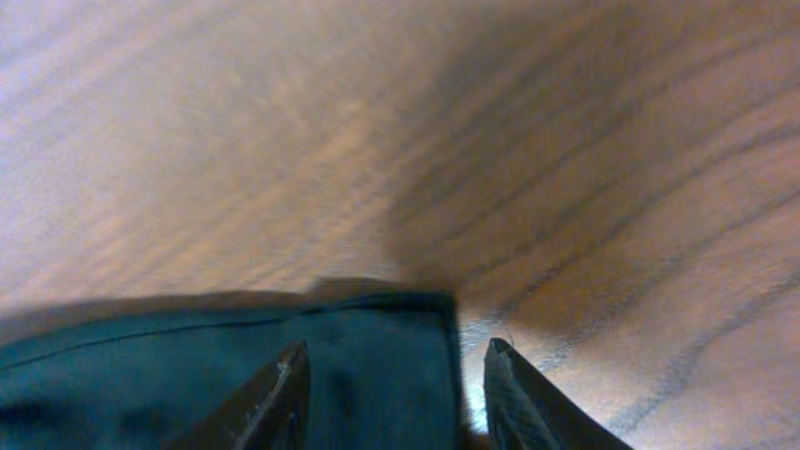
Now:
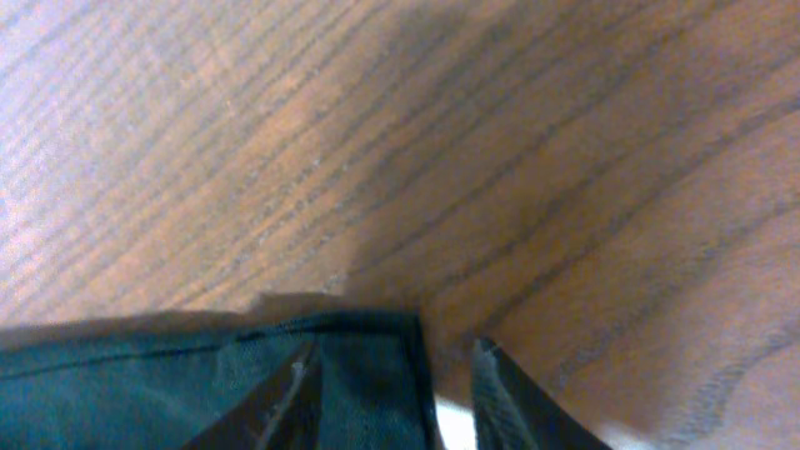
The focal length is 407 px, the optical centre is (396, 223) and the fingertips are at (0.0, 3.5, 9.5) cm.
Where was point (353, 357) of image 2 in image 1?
[398, 329]
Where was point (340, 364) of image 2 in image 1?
[387, 334]
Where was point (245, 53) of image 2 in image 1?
[314, 79]
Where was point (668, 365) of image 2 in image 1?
[648, 341]
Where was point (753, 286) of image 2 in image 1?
[713, 282]
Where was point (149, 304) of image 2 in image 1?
[218, 284]
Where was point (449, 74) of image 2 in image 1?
[486, 108]
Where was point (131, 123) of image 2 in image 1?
[209, 132]
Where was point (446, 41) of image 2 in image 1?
[485, 82]
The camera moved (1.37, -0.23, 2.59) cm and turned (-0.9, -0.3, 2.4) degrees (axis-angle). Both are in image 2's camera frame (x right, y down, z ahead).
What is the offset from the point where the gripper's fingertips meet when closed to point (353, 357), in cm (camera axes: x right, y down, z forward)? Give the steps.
Match in image 1: (398, 329)
Lens distortion: small
With the camera's turn undone = (398, 329) rotated by (0.9, 0.3, -2.4) degrees = (404, 322)
Disparity in x = 404 - 353 = 51 px
Pixels from centre = 404 - 396 = 8 px
Depth = (focal length * move right - pixels from centre * move ahead) / disparity = (407 * 1.37 - 8 * 2.59) / 51 = (557.59 - 20.72) / 51 = 536.87 / 51 = 10.5 cm
Right of the camera = (x - centre x) * depth / focal length = (353 - 396) * 10.5 / 407 = -1.1 cm
Down from the camera = (y - centre y) * depth / focal length = (357 - 223) * 10.5 / 407 = 3.5 cm
From the fingertips = (right, down, depth) - fingertips = (-1.1, 3.5, 10.5) - (0.0, 3.5, 9.5) = (-1.1, 0.0, 1.0) cm
Between the fingers? maybe
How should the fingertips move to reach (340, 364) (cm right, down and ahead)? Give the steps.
Match in image 1: (387, 334)
Lens distortion: small
With the camera's turn undone = (387, 334) rotated by (0.9, 0.3, -2.4) degrees = (394, 327)
Disparity in x = 394 - 340 = 54 px
Pixels from centre = 394 - 396 = -2 px
Depth = (focal length * move right - pixels from centre * move ahead) / disparity = (407 * 1.37 - (-2) * 2.59) / 54 = (557.59 - (-5.18)) / 54 = 562.77 / 54 = 10.4 cm
Right of the camera = (x - centre x) * depth / focal length = (340 - 396) * 10.4 / 407 = -1.4 cm
Down from the camera = (y - centre y) * depth / focal length = (364 - 223) * 10.4 / 407 = 3.6 cm
From the fingertips = (right, down, depth) - fingertips = (-1.4, 3.6, 10.4) - (0.0, 3.5, 9.5) = (-1.4, 0.1, 0.9) cm
Between the fingers? maybe
